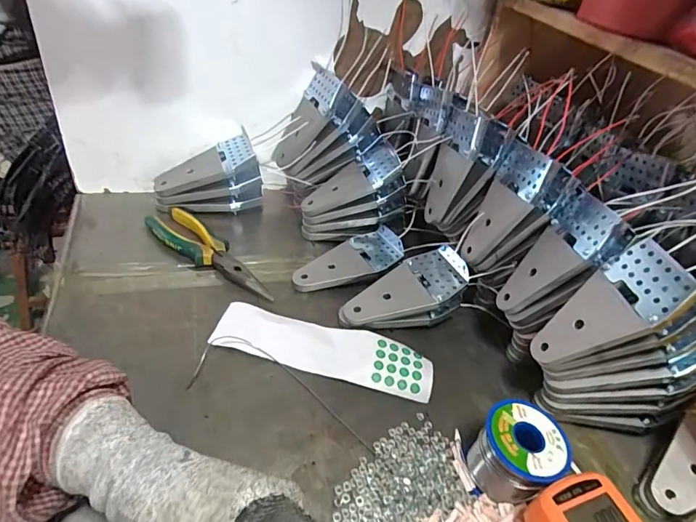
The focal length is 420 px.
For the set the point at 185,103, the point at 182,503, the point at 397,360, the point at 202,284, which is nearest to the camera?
the point at 182,503

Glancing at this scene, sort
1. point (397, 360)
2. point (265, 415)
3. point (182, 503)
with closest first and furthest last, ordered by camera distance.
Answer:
point (182, 503) < point (265, 415) < point (397, 360)

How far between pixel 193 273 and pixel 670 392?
1.611ft

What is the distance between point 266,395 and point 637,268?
1.106ft

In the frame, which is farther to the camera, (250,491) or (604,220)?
(604,220)

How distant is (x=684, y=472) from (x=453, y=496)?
0.211 m

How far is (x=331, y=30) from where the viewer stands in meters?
0.588

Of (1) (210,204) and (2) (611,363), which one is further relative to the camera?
(1) (210,204)

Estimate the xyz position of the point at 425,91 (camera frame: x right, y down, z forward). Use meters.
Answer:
(0.097, -0.213, 0.532)

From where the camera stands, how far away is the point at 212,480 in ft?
0.694

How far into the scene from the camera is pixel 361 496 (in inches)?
13.02

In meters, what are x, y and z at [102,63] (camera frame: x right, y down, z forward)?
(-0.280, -0.226, 0.482)

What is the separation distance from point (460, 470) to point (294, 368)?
173mm

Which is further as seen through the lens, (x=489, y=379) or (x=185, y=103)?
(x=185, y=103)

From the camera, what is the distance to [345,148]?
563 mm

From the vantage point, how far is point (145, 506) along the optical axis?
0.655 ft

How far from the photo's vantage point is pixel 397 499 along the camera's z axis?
332mm

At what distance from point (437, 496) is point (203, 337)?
25.5 cm

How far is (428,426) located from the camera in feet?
1.276

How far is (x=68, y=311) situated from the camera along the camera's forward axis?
1.342ft

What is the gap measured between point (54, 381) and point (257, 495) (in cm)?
13.6

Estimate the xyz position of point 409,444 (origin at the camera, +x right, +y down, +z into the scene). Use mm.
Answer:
(54, 161, 370)

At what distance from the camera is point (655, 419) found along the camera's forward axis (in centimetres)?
41.0
